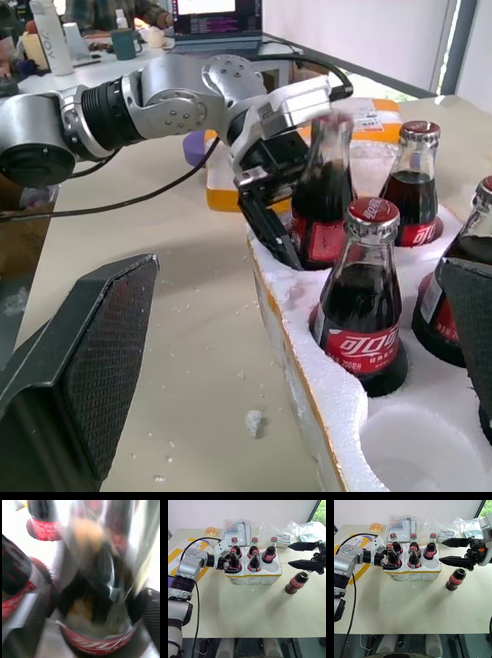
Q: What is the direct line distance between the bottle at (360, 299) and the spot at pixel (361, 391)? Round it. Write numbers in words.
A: Five centimetres.
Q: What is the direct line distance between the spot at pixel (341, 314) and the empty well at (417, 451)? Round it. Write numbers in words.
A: Eight centimetres.
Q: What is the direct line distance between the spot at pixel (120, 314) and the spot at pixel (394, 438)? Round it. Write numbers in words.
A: Twenty centimetres.
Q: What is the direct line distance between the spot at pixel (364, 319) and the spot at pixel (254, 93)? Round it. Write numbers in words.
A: Twenty-one centimetres.
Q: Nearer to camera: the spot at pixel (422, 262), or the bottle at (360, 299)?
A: The bottle at (360, 299).
